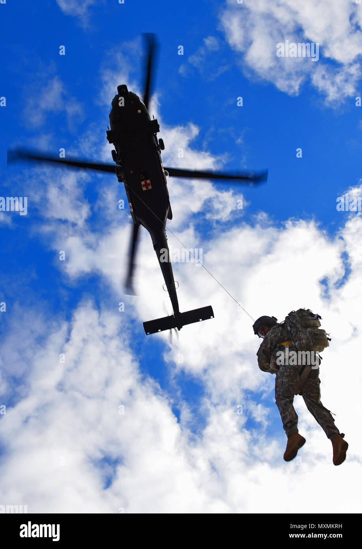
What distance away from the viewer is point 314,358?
599cm

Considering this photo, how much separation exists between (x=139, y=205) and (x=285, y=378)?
22.2 feet

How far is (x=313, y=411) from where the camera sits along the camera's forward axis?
6.14m

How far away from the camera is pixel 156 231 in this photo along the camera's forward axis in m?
10.7

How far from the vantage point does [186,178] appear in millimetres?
10805

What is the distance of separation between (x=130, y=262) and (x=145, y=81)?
18.0ft

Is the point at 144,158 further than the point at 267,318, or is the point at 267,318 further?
the point at 144,158

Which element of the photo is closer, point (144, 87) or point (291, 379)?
point (291, 379)

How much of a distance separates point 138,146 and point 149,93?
174 centimetres

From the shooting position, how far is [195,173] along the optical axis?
10469mm

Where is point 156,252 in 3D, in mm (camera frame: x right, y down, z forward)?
(-813, -728, 10977)

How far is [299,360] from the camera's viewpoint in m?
5.88

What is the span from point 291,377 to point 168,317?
525 centimetres

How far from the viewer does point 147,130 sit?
32.2 feet

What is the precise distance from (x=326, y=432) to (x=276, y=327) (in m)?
1.95

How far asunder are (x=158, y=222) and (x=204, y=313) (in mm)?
3328

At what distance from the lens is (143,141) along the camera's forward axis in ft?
32.2

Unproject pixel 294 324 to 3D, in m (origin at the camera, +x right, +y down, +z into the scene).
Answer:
(2.07, 0.92, 6.04)

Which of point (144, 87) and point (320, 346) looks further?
point (144, 87)

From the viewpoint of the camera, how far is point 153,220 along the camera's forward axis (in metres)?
10.6

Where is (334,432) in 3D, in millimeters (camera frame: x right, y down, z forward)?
(2599, 2669, 5594)
